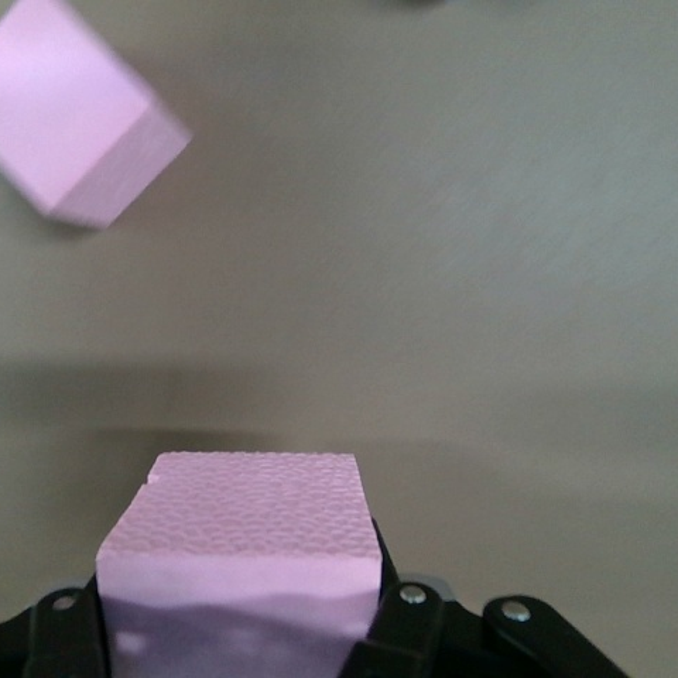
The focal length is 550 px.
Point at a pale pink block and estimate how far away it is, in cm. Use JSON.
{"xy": [65, 119], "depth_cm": 18.6}
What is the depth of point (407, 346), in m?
0.262
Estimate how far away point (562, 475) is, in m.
0.264
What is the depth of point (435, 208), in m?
0.255
